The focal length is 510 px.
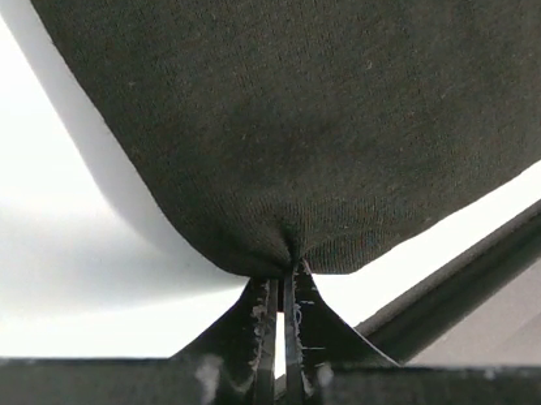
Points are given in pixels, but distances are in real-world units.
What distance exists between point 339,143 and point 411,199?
0.128ft

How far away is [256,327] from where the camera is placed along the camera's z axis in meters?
0.093

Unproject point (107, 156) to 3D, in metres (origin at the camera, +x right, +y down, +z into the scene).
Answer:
(-0.038, -0.011, 0.119)

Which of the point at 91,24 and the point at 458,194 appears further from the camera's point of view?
the point at 458,194

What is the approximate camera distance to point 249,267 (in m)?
0.147

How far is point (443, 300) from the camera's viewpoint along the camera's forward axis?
22.1 cm

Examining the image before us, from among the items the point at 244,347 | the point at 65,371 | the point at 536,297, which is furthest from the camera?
the point at 536,297

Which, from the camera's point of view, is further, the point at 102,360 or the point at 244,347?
the point at 244,347

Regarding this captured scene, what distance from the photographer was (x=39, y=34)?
0.104 metres

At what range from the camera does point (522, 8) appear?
166 mm

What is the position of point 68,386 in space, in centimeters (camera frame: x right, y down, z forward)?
(-1.3, 1.2, 3.3)

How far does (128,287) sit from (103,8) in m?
0.067

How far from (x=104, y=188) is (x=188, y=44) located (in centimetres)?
3.8

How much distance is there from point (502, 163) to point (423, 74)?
0.065 metres

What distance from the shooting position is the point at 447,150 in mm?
172

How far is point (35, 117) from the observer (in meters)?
0.106

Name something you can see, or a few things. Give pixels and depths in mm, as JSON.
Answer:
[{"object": "black rail", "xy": [516, 272], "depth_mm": 237}, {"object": "black cloth", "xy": [308, 64], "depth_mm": 135}]

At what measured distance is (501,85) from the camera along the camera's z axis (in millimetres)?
174
